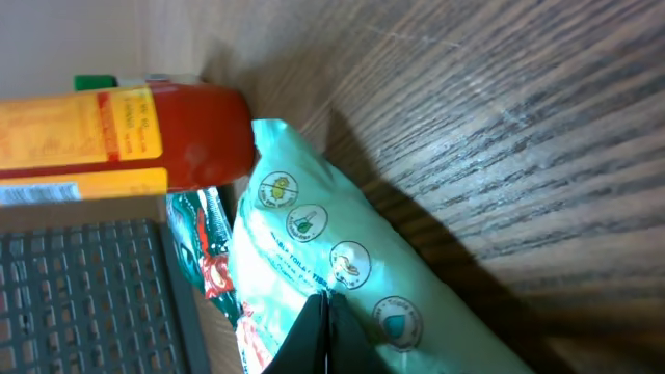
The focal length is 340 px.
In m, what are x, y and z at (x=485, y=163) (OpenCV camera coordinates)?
(0.034, -0.005, 0.073)

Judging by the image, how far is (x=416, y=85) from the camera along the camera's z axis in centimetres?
8.6

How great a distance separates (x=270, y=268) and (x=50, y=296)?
54.6cm

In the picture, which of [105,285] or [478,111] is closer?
[478,111]

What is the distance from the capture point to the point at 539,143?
2.50 inches

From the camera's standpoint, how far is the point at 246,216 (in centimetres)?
11.0

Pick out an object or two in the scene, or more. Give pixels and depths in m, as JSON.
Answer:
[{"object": "yellow bottle", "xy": [114, 135], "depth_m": 0.152}, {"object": "tissue pack", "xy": [353, 259], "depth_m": 0.090}, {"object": "grey grid", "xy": [84, 291], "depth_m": 0.495}]

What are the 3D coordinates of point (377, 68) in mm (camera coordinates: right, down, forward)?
(14, -34, 97)

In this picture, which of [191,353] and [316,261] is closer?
[316,261]

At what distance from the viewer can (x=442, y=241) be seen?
3.44 inches

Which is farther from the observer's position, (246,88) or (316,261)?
(246,88)

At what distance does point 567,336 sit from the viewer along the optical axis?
0.212 ft

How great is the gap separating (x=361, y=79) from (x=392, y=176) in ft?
0.10

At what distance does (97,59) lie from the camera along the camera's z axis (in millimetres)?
676

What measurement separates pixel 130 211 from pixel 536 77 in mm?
647

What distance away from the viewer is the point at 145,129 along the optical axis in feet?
0.52

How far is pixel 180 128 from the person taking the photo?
16.4 cm

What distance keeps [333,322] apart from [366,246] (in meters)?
0.02
